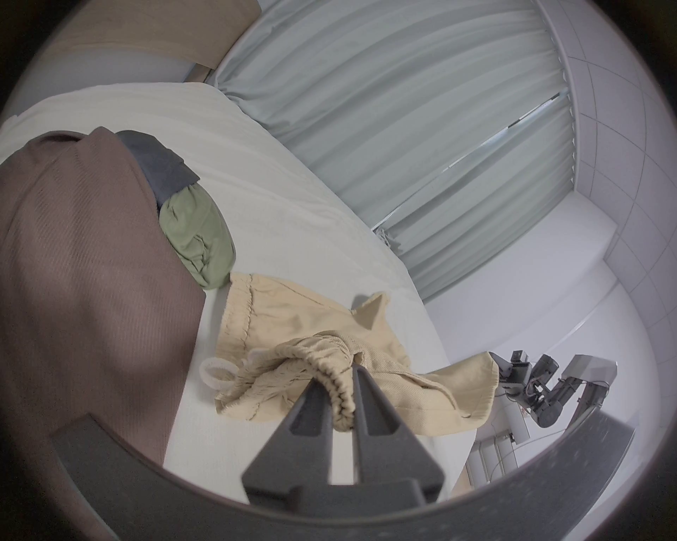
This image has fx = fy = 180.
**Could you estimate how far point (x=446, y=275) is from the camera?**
About 73.3 inches from the camera.

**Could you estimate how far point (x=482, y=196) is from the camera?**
About 47.8 inches from the camera.

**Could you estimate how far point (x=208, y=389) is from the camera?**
About 5.2 inches from the camera.

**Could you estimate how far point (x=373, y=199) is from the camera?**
About 48.3 inches from the camera.

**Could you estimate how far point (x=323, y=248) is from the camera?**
About 19.5 inches from the camera.

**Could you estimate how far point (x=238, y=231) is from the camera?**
About 10.9 inches from the camera.

